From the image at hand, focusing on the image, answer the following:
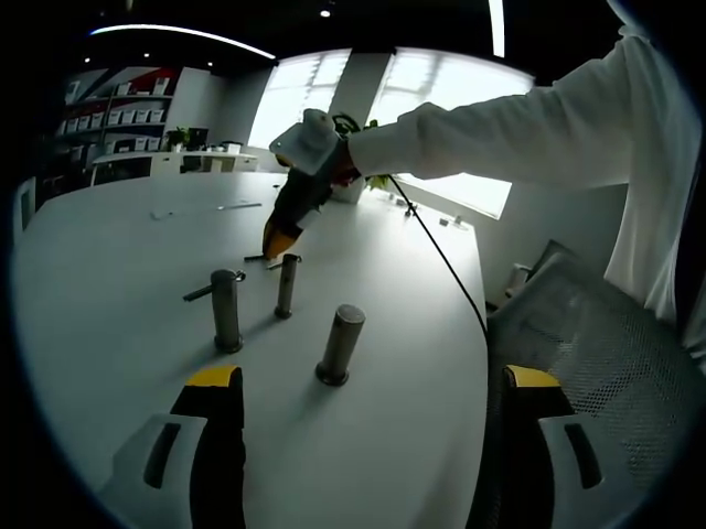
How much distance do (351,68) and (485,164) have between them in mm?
3240

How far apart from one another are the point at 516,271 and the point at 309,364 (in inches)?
77.94

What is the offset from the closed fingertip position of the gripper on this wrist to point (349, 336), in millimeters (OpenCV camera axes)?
(-16, -15, 30)

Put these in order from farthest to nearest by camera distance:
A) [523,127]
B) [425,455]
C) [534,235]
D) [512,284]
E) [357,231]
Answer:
[534,235] → [512,284] → [357,231] → [523,127] → [425,455]

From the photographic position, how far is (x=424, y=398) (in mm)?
173

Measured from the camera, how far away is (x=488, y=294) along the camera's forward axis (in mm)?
2284

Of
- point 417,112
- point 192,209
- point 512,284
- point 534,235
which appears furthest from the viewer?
point 534,235

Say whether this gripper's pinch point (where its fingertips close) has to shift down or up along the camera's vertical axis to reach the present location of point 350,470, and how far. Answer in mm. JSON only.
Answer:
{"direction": "down", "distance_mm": 64}

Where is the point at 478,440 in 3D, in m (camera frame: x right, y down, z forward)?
(0.090, 0.140, 0.137)

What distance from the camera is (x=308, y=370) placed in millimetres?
169

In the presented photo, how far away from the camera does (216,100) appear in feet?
10.965

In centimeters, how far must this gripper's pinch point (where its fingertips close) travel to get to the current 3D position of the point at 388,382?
7.7

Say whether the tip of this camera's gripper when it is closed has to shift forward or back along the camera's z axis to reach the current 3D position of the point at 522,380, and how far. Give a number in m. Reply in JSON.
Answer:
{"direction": "back", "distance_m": 0.037}

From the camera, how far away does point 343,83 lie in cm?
232.7

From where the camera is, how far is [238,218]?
1.370 feet

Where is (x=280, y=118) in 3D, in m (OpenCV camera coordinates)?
(-1.397, -2.417, 2.982)

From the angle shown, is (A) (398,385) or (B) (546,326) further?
(B) (546,326)

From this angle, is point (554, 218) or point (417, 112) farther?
point (554, 218)

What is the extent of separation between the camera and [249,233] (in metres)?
0.370

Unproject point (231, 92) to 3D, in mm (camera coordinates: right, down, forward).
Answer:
(-2976, -3857, 3301)

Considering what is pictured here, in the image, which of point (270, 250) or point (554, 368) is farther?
point (270, 250)

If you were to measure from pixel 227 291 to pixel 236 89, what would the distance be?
559.2cm

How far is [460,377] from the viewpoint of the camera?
0.676 feet

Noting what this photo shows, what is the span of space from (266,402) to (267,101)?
4.498 m

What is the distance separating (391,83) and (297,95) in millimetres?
1573

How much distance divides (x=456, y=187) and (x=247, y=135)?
3.702 metres

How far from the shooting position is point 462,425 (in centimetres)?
15.1
